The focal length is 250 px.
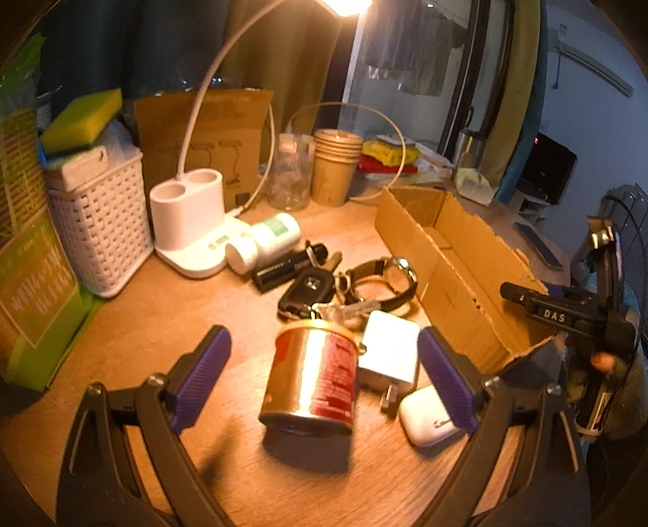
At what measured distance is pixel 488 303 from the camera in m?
0.262

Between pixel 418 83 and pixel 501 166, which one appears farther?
pixel 418 83

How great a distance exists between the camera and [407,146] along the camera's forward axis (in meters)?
0.502

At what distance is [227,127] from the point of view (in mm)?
249

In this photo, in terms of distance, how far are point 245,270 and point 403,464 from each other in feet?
0.700

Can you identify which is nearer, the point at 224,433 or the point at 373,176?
the point at 224,433

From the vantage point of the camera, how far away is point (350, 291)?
22.3 centimetres

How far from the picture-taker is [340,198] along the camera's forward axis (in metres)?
0.383

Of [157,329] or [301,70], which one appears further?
[301,70]

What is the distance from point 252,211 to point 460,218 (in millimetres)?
306

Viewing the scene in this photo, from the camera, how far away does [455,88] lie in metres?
0.880

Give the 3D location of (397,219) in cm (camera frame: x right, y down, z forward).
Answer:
(8.9, -5.0, 28.2)

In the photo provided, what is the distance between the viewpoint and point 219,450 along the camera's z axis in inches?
4.57

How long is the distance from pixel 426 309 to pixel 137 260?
311mm

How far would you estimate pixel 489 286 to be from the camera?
0.891 feet

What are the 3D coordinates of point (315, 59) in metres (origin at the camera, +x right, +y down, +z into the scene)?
(-0.011, -0.382, 0.353)

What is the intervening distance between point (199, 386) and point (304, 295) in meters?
0.143
